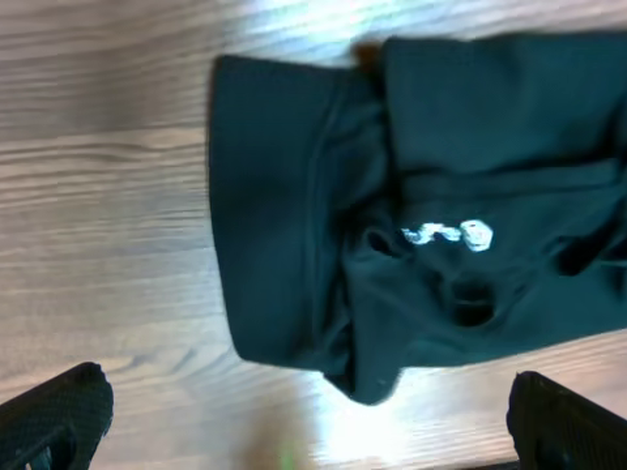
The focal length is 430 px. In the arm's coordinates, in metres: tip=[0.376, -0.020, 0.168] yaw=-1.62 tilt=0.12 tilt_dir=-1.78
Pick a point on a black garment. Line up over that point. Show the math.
Black garment: pixel (547, 136)
Spot straight below the gripper: (273, 161)
Gap right in the image ≈ 0.157 m
Gap up in the image ≈ 0.015 m
Image right, in the arm's axes = (cos(yaw), sin(yaw)) = (cos(-1.62), sin(-1.62)) = (-0.049, -0.999)
Image up, in the arm's axes = (-sin(yaw), cos(yaw)) = (0.999, -0.049)
Move = gap right · image right + gap up · image up = 0.157 · (-0.049, -0.999) + 0.015 · (0.999, -0.049) = (0.007, -0.158) m
Target = tip + move = (0.376, -0.020) + (0.007, -0.158) = (0.383, -0.178) m
Distance to move = √(0.007² + (-0.158)²) = 0.158 m
Already lined up (within 0.02 m)? 0.158 ≥ 0.02, so no
